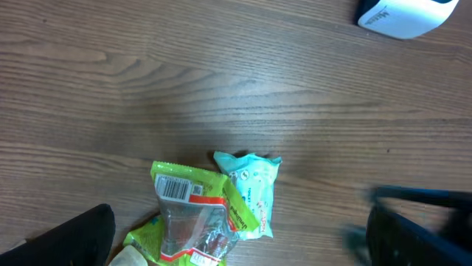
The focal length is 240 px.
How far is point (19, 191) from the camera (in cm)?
29.1
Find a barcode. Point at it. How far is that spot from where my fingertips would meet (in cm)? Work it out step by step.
Where the fingertips would meet: at (234, 218), depth ≈ 9.5 cm
Barcode: at (172, 187), depth ≈ 24.4 cm
Forward = object depth − fingertip depth = 24.4 − 9.5 = 14.9 cm
Right of the fingertips ≈ -6.5 cm
Down from the fingertips ≈ 2.1 cm
Straight-line distance = √(forward² + right² + down²) = √(14.9² + (-6.5)² + 2.1²) = 16.4 cm
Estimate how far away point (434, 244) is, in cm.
6.3
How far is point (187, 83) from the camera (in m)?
0.304
